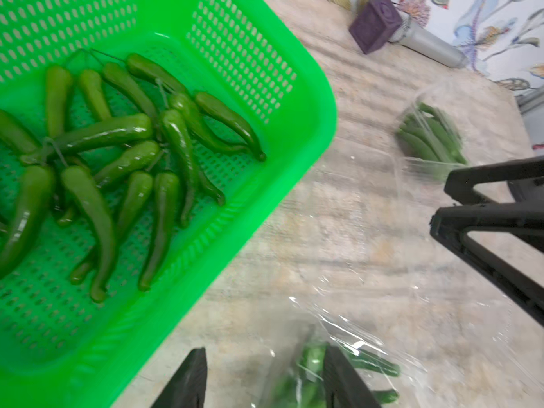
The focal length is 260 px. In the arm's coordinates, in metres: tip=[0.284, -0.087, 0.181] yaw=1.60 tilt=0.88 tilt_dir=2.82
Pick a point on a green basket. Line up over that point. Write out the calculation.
Green basket: at (318, 119)
Spot straight below the gripper: (196, 334)
Offset right in the picture ≈ 0.087 m
Offset up in the picture ≈ 0.183 m
Picture right, in the arm's axes = (cos(yaw), sin(yaw)) = (cos(1.60), sin(1.60)) = (-0.029, 1.000)
Picture up, in the arm's axes = (-sin(yaw), cos(yaw)) = (-1.000, -0.029)
Move = offset right · picture right + offset up · picture up = 0.087 · (-0.029, 1.000) + 0.183 · (-1.000, -0.029) = (-0.186, 0.082) m
New position = tip + move = (0.284, -0.087) + (-0.186, 0.082) = (0.098, -0.005) m
Distance to move = √((-0.186)² + 0.082²) = 0.203 m
Lined up to begin with (within 0.02 m)? 0.203 ≥ 0.02, so no
